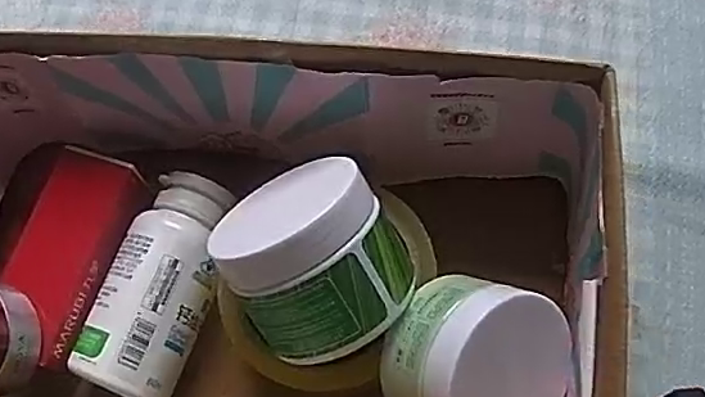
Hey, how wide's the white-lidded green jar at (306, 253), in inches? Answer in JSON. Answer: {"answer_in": 2.6}
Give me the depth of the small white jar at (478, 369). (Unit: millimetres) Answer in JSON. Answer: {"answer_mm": 275}
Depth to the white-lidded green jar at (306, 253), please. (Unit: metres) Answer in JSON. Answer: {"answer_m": 0.282}
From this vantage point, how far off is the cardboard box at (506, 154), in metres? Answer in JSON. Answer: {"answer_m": 0.351}
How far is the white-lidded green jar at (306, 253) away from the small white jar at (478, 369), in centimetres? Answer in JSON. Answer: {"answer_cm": 7.5}
